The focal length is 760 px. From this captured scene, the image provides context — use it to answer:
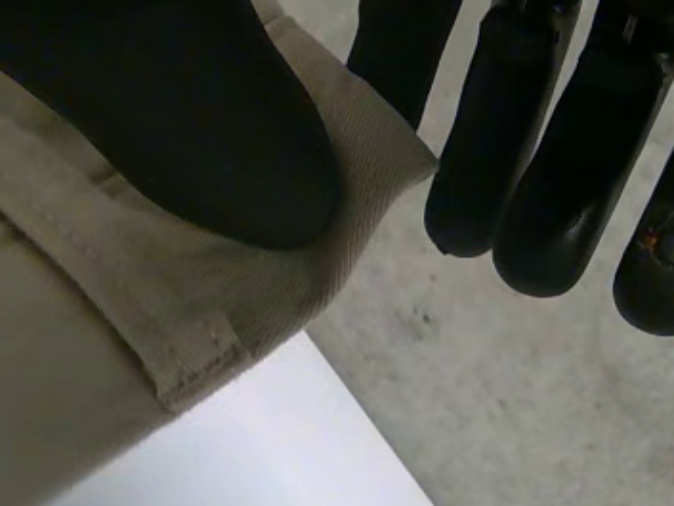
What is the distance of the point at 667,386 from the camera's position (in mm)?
489

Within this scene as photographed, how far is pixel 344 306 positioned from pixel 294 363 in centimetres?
7.3

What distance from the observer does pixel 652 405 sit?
49.2 centimetres

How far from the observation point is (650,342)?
1.619 ft

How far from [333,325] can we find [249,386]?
0.15 metres

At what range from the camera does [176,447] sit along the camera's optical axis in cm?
32.1

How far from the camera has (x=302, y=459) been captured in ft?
1.35

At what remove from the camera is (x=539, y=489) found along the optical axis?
0.51 metres

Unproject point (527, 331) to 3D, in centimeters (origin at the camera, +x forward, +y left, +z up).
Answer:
(51.9, -13.5, -5.5)

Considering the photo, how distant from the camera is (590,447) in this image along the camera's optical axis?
0.50m

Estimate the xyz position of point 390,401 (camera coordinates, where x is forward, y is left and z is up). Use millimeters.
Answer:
(547, -40, -110)

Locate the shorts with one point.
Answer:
(39,298)

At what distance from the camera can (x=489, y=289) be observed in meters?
0.53
